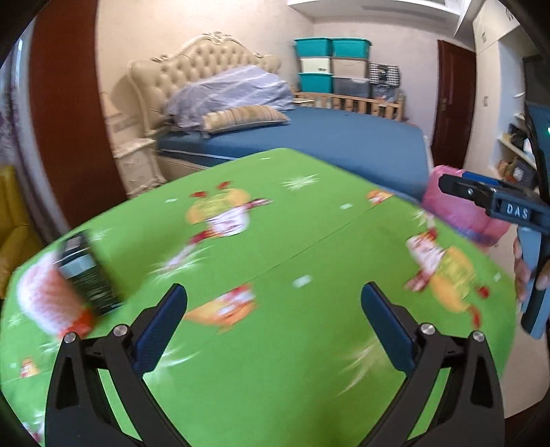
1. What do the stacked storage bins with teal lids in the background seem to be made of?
They seem to be made of plastic.
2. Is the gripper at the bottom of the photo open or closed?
The gripper is open, with a wide gap between its two black fingers.
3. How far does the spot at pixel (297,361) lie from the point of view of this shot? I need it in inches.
5.1 in
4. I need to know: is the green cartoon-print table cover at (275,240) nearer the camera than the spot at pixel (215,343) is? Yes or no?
No
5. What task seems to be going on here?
Someone seems to be using handheld grippers to handle items on a table, though nothing is being gripped by the near one yet.
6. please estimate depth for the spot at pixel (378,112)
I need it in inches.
95.8 in
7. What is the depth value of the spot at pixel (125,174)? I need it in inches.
47.5 in
